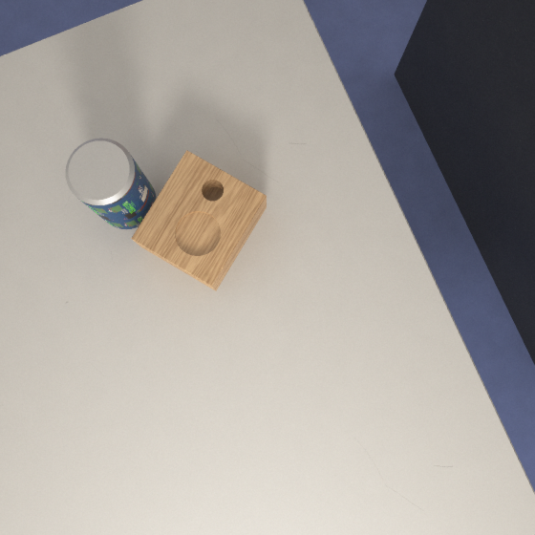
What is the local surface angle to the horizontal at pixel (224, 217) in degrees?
0

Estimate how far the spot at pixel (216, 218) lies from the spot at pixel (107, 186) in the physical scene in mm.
120

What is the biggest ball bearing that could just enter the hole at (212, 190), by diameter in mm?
23

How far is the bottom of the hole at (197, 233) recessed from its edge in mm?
5

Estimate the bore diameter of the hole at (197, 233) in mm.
48

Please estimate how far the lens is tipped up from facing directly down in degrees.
8

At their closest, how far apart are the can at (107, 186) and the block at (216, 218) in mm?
8

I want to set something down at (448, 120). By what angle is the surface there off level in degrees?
90

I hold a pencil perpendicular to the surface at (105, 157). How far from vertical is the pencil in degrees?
0

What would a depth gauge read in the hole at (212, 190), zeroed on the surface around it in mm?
29

